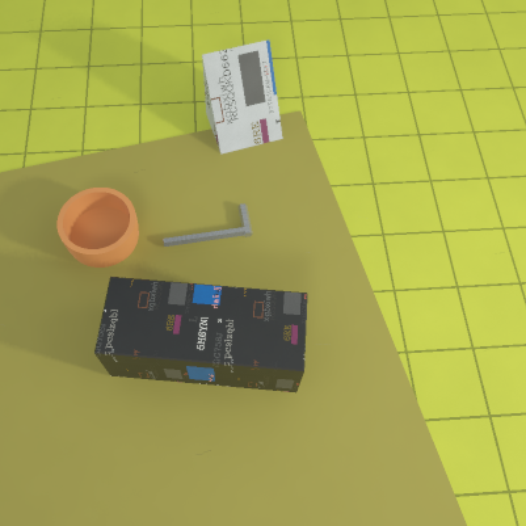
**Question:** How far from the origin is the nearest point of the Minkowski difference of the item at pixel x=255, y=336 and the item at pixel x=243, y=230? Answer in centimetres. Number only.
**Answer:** 4

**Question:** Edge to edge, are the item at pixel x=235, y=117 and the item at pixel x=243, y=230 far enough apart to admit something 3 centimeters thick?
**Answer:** yes

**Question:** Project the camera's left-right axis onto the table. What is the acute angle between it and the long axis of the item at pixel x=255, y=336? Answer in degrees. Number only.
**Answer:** 4

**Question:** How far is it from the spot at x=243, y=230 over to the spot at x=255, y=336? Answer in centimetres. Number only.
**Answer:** 10

